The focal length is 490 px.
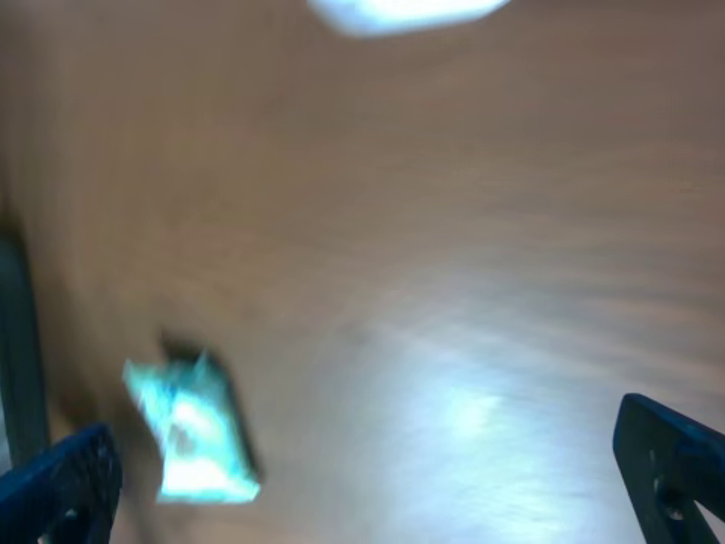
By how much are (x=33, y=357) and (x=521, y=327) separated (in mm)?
471

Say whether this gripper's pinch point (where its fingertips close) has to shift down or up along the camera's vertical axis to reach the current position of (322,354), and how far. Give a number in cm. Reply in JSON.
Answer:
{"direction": "down", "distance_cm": 2.4}

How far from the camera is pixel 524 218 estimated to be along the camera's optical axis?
0.892ft

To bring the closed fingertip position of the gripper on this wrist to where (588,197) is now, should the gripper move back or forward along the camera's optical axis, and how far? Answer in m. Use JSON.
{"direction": "forward", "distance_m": 0.162}

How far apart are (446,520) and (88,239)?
1.216ft

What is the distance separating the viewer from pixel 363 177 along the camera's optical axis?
307 millimetres

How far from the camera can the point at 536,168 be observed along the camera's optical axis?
0.264m

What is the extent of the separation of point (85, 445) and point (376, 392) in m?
0.266

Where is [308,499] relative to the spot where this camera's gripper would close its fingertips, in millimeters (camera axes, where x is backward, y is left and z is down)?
(-284, 39, 142)

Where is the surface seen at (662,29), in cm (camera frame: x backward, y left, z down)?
(-23.0, -14.0, -11.3)

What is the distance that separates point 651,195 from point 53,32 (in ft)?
1.493

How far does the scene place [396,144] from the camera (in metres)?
0.294

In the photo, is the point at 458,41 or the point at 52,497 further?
the point at 458,41

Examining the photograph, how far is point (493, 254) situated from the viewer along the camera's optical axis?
28.3cm

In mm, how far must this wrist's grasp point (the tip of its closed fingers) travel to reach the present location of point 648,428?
52

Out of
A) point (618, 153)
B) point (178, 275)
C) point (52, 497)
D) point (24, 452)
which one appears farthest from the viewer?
point (24, 452)

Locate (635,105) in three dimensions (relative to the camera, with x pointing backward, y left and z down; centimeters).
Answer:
(-24.0, -13.3, -8.2)

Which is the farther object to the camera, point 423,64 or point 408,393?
point 408,393

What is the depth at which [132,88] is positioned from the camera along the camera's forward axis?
37.1 centimetres

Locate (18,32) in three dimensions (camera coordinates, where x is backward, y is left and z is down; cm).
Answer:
(-41.3, 29.8, -20.8)

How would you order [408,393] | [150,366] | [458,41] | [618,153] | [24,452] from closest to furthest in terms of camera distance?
[618,153]
[458,41]
[408,393]
[150,366]
[24,452]

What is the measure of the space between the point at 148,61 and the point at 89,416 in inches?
13.42

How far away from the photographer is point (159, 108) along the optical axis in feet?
1.193

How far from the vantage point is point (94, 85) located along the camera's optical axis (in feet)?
1.270

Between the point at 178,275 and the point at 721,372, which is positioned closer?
the point at 721,372

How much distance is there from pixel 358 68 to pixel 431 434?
0.236 m

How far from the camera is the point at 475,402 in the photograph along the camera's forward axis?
306mm
